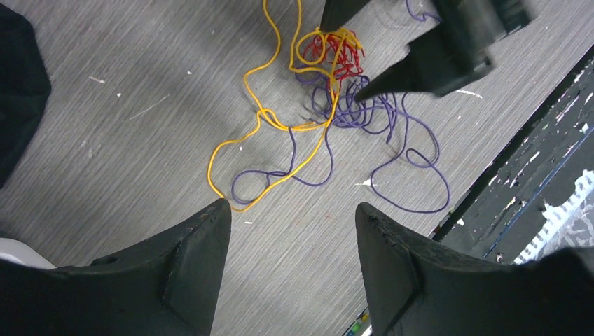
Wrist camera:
[request] The black cloth at x=25, y=87, relative to the gripper: left side or right side?
[reply] left
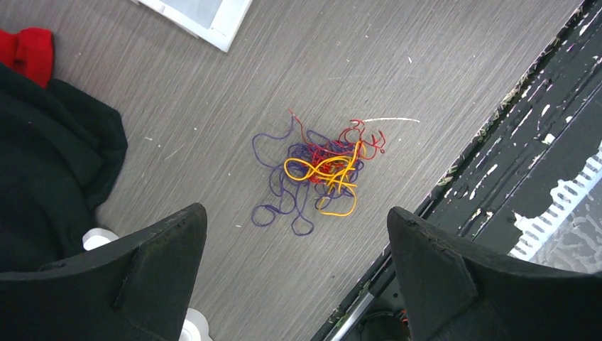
[request] The black cloth at x=63, y=142, relative to the gripper: left side or right side?
[reply] left
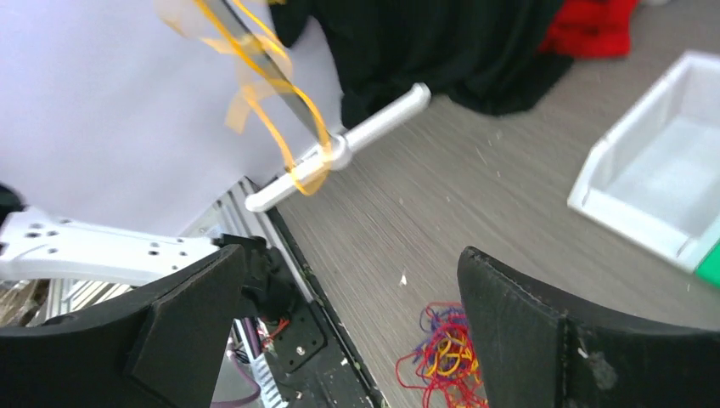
[request] The white bin at x=646, y=190, relative to the gripper: left side or right side?
[reply] right
